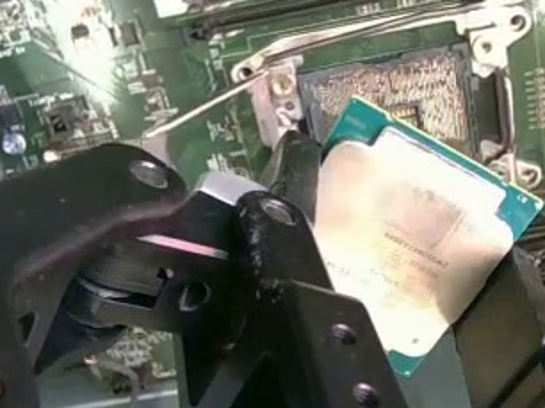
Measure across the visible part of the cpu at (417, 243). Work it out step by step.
Real size ≈ 4.3 cm
Edge pixels: (319, 167), (478, 291)
Apparent size = √((478 - 319)² + (291 - 167)²) = 202 px
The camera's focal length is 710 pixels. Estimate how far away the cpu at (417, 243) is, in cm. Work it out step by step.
Depth = focal length × real size / apparent size = 710 × 4.3 / 202 = 15.1 cm
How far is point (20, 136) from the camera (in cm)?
25.3
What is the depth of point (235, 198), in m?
0.123
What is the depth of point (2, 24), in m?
0.235
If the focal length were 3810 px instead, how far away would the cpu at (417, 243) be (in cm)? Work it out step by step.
Depth = focal length × real size / apparent size = 3810 × 4.3 / 202 = 81.1 cm
